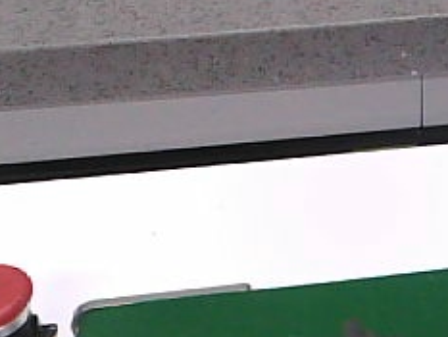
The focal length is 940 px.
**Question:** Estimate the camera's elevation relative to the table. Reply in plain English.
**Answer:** The camera is at 364 millimeters.

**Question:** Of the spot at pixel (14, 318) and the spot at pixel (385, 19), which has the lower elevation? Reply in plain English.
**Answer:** It's the spot at pixel (14, 318).

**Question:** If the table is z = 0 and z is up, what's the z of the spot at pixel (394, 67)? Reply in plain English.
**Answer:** It's 61 millimeters up.

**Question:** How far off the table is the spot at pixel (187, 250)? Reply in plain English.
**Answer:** Its height is 0 millimeters.

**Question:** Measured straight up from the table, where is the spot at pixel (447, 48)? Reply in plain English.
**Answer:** Its height is 72 millimeters.

